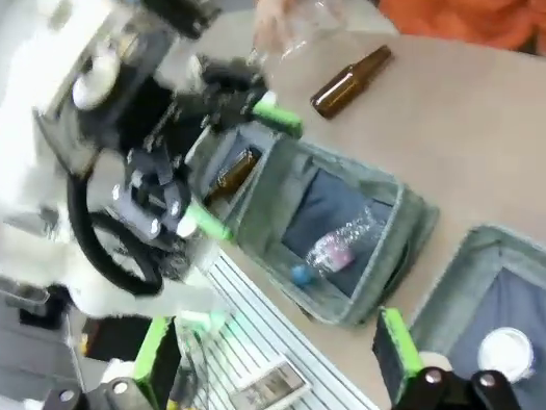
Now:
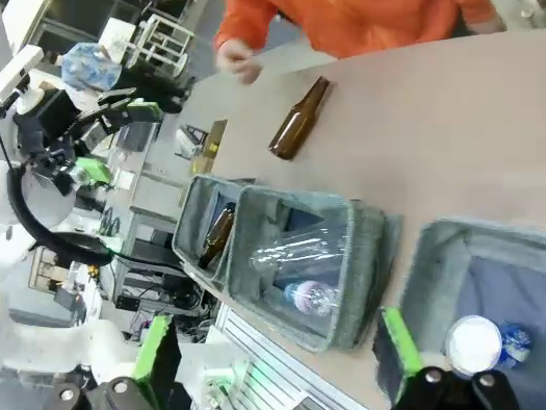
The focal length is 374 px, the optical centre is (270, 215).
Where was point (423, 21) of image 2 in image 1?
[497, 26]
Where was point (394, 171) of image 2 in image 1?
[440, 162]
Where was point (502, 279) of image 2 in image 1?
[525, 298]
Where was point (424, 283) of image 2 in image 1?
[453, 281]
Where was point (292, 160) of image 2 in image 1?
[330, 120]
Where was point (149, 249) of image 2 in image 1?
hidden
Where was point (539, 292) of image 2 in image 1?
out of view
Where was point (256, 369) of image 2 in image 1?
[234, 322]
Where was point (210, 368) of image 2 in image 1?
[186, 310]
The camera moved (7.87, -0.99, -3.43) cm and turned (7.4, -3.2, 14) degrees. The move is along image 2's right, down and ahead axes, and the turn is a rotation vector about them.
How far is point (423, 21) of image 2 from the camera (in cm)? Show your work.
Same point in image 1: (497, 26)
Lens distortion: too large to triangulate
Estimated depth ≈ 65.7 cm
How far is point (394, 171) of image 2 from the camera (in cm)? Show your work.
Same point in image 1: (440, 162)
Lens distortion: too large to triangulate
Estimated depth ≈ 57.0 cm
